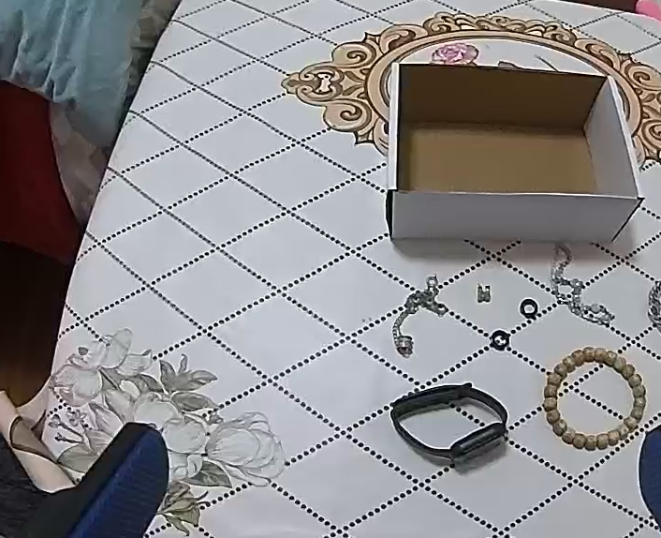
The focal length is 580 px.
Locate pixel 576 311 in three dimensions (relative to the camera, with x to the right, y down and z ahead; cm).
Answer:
(18.2, 3.3, 40.1)

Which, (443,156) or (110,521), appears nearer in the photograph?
(110,521)

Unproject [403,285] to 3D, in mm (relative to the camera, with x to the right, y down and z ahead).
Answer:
(53, 12, 422)

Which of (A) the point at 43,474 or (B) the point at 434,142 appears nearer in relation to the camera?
(A) the point at 43,474

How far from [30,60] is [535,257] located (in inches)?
18.86

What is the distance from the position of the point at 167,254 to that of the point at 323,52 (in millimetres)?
246

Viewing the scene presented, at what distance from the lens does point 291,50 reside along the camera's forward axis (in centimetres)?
53.5

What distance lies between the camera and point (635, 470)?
13.62 inches

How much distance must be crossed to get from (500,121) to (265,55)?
23.5 centimetres

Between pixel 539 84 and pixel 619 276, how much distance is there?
16.8 cm

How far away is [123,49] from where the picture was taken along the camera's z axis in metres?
0.510

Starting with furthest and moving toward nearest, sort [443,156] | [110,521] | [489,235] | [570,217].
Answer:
[443,156] > [489,235] > [570,217] > [110,521]

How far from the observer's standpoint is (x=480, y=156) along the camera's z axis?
463 millimetres

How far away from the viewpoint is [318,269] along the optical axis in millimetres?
434

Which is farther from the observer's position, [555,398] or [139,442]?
[555,398]

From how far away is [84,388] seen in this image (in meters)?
0.407

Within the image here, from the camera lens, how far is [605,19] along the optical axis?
0.531 metres

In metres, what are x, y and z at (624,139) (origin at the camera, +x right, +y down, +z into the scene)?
(0.217, -0.097, 0.379)

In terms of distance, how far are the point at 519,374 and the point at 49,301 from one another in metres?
0.840

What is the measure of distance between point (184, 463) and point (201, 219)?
19.3 centimetres

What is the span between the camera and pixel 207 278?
1.436 feet

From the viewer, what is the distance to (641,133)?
1.522 feet

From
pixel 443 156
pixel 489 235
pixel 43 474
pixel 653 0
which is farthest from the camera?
pixel 653 0
